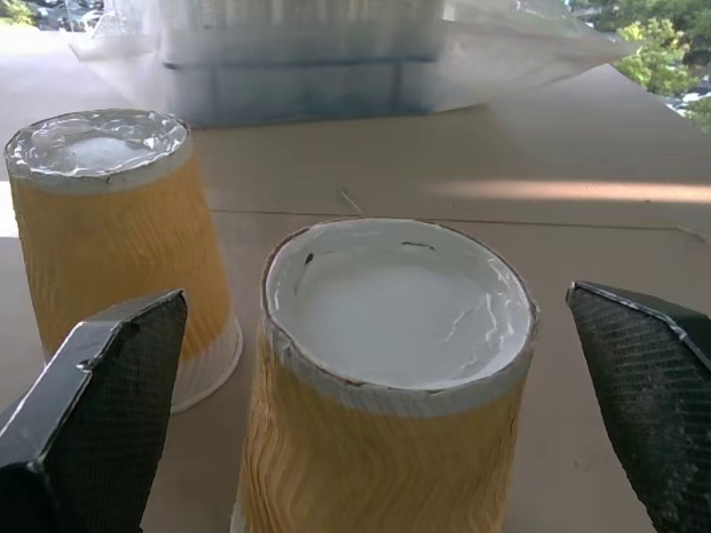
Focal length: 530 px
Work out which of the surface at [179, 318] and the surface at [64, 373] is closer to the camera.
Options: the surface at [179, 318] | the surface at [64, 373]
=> the surface at [64, 373]
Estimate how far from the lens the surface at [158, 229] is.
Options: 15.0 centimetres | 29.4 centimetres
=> 15.0 centimetres
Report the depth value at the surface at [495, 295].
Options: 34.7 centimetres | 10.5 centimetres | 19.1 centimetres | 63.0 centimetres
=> 10.5 centimetres
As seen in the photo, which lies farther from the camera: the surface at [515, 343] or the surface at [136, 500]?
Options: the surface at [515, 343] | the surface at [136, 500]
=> the surface at [515, 343]
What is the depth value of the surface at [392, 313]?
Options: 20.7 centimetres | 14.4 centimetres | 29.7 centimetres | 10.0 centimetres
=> 10.0 centimetres
